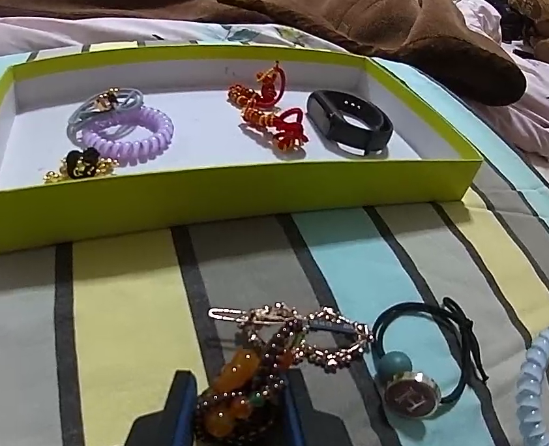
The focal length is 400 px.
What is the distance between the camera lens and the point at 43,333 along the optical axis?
124mm

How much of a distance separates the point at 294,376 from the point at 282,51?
25.7 centimetres

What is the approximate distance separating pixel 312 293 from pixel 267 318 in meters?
0.026

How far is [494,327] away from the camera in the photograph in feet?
0.563

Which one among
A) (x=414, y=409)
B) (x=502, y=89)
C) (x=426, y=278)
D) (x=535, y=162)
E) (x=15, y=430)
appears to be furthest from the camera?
(x=535, y=162)

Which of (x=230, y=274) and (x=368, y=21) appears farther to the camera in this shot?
(x=368, y=21)

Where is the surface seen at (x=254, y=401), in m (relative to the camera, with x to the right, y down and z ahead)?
(-0.005, 0.049, 0.103)

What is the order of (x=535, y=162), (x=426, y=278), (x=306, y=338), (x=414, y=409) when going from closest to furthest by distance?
(x=414, y=409), (x=306, y=338), (x=426, y=278), (x=535, y=162)

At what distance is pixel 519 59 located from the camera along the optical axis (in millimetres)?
812

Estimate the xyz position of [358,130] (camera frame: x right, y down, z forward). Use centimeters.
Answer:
(5.3, -5.8, 24.2)

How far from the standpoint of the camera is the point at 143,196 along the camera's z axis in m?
0.155

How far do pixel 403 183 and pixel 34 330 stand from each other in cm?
19.0

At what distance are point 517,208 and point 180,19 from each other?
56.9 centimetres

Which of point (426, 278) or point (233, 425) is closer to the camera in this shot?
point (233, 425)

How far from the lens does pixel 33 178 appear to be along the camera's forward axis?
0.591ft

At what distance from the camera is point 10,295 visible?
5.16 inches

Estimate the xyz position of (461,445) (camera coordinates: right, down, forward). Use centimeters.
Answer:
(7.4, 8.0, 12.3)

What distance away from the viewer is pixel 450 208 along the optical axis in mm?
238

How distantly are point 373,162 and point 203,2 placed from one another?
0.592 m

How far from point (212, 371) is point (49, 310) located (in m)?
0.067

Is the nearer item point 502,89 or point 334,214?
point 334,214

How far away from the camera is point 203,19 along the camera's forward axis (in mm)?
589

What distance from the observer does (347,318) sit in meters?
0.157
